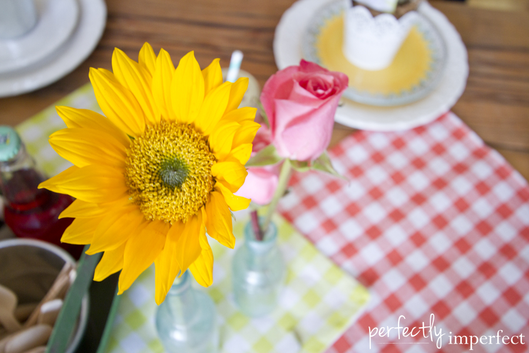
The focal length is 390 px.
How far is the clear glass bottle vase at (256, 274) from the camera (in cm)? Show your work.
Edge pixels: (250, 222), (250, 316)
Physical size ≈ 11.1 cm
Size in pixels = 316 - 222 = 94 px
Depth = focal length × physical size / size in pixels = 390 × 11.1 / 94 = 46.1 cm
